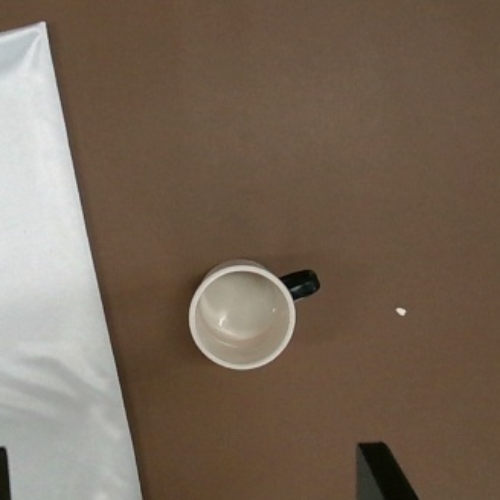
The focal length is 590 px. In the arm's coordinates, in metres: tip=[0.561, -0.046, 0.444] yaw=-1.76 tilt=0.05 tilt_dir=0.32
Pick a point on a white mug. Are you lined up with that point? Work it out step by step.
White mug: at (243, 316)
Where the gripper would land: (218, 273)
Gap right in the image ≈ 0.024 m
Gap up in the image ≈ -0.052 m
Image right, in the arm's axes = (cos(yaw), sin(yaw)) = (cos(-1.76), sin(-1.76)) = (-0.188, -0.982)
Image up, in the arm's axes = (-sin(yaw), cos(yaw)) = (0.982, -0.188)
Move = gap right * image right + gap up * image up = 0.024 * (-0.188, -0.982) + (-0.052) * (0.982, -0.188) = (-0.056, -0.014) m
Goal = tip + move = (0.561, -0.046) + (-0.056, -0.014) = (0.505, -0.060) m
Distance to move = sqrt((-0.056)^2 + (-0.014)^2) = 0.058 m
Lined up (within 0.02 m)? 0.058 >= 0.02, so no
